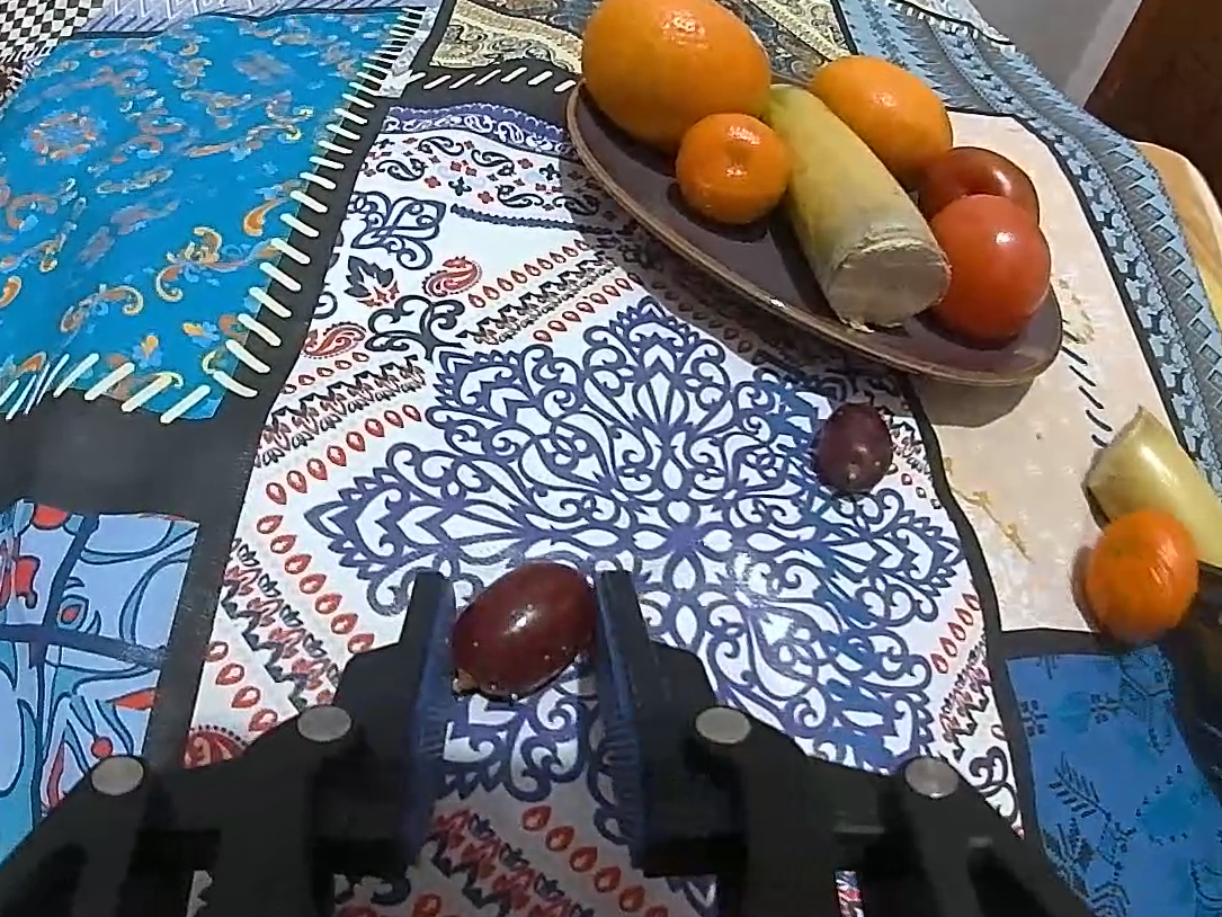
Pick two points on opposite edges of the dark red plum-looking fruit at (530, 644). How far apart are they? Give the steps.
True size ≈ 1.9 cm
Edge pixels: (489, 586), (555, 679)
Size in pixels = √((555 − 489)² + (679 − 586)²) = 114 px
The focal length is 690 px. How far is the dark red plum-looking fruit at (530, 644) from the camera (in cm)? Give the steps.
Distance from the camera = focal length × true size / size in pixels = 690 × 1.9 / 114 = 11.5 cm
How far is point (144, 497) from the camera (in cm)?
12.6
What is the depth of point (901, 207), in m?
0.163
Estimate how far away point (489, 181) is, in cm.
21.3
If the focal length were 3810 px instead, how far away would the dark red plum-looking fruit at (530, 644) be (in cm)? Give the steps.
Distance from the camera = focal length × true size / size in pixels = 3810 × 1.9 / 114 = 63.5 cm
